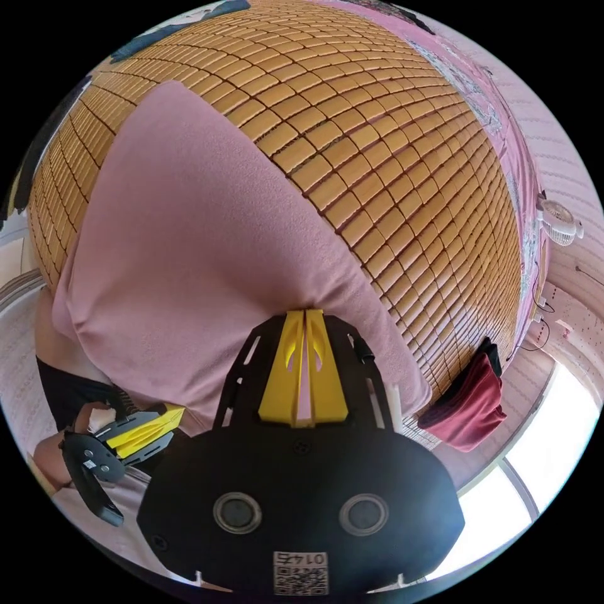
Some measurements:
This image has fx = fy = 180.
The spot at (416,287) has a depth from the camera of 0.20 meters.
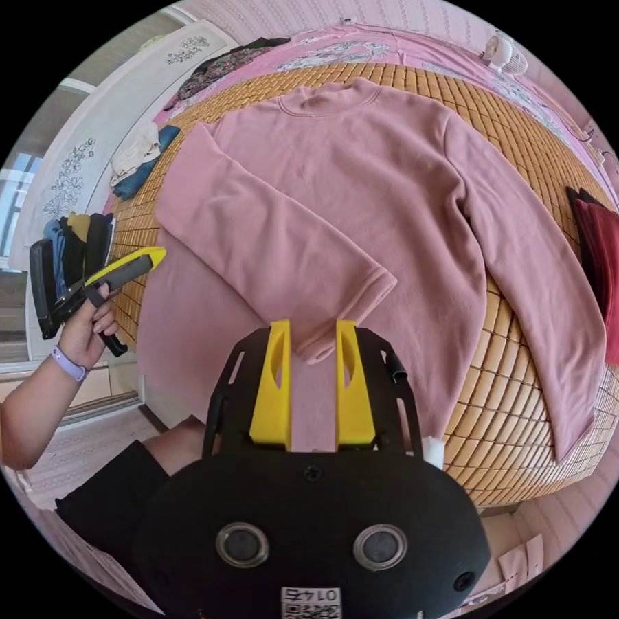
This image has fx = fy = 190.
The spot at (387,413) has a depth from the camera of 0.06 meters.
